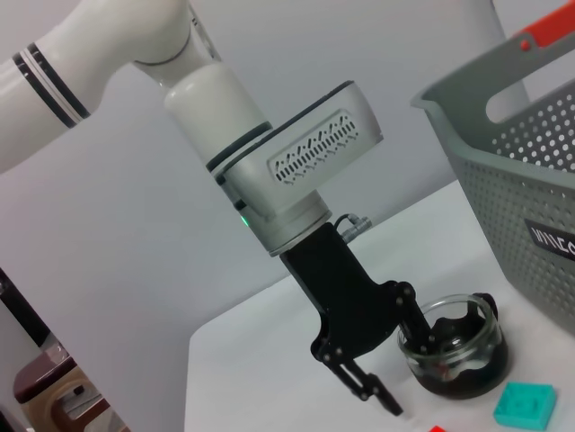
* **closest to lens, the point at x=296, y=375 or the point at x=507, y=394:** The point at x=507, y=394.
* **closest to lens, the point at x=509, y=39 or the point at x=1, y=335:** The point at x=509, y=39.
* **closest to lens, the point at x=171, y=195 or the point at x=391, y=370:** The point at x=391, y=370.
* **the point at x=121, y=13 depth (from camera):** 36.6cm.
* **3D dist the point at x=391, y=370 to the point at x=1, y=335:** 264.5cm.
